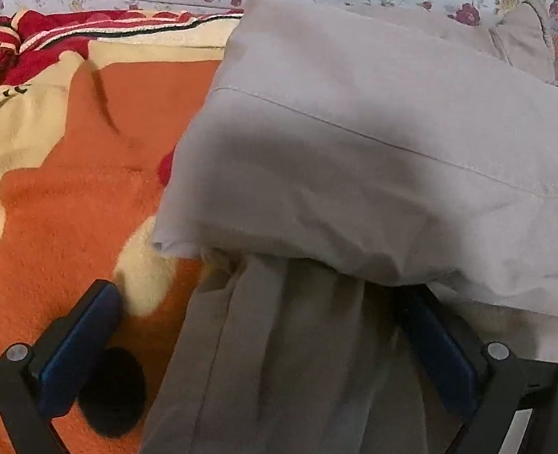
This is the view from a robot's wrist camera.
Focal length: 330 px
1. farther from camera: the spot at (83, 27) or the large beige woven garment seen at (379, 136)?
The spot at (83, 27)
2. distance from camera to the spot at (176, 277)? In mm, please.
Roughly 107 mm
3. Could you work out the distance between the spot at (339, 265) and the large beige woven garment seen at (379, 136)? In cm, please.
Roughly 3.9 cm
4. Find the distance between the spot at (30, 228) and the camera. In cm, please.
Roughly 11.0 cm
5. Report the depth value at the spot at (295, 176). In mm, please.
Roughly 91 mm
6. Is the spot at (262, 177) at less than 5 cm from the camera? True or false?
False
